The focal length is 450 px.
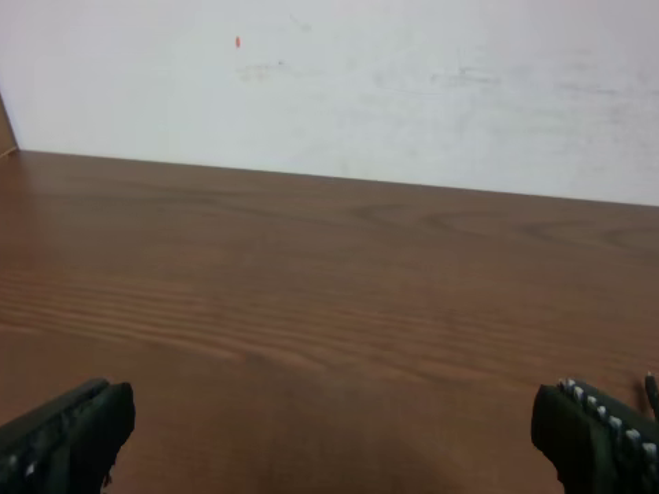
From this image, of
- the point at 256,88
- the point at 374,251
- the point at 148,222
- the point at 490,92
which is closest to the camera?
the point at 374,251

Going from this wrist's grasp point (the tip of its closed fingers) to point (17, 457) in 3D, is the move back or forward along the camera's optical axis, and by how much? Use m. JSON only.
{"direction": "back", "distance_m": 0.028}

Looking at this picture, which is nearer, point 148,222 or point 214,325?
point 214,325

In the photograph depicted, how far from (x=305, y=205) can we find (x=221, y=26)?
0.24 m

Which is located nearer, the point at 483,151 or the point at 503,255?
the point at 503,255

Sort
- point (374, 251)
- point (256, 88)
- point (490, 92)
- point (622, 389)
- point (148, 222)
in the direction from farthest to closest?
1. point (256, 88)
2. point (490, 92)
3. point (148, 222)
4. point (374, 251)
5. point (622, 389)

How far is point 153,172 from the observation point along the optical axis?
61.8cm

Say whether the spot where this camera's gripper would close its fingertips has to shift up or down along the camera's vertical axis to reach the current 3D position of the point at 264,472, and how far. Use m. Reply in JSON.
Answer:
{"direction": "down", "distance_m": 0.096}

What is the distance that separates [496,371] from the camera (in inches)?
12.84

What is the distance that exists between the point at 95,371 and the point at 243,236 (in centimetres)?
20.4

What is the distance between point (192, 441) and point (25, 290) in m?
0.23

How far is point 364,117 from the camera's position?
576mm

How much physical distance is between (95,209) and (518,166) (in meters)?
0.53

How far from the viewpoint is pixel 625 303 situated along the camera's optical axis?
0.40 metres

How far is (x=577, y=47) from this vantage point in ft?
1.65

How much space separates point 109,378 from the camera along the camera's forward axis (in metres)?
0.31

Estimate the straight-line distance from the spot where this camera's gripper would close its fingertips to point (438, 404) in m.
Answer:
0.23

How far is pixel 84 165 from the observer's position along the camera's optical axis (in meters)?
0.63

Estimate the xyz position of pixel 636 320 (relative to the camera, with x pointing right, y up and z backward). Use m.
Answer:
(0.267, -0.064, -0.381)

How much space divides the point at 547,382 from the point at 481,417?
65mm

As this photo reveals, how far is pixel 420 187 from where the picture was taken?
23.76 inches

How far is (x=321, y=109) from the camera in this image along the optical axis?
57.9 cm

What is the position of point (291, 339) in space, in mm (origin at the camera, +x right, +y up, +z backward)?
(-29, -72, -349)

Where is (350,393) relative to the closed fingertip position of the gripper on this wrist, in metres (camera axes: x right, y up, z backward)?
(0.014, -0.067, -0.211)

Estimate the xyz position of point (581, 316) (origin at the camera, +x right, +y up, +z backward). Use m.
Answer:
(0.220, -0.061, -0.384)

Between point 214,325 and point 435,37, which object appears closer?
point 214,325

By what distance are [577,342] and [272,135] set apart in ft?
1.44
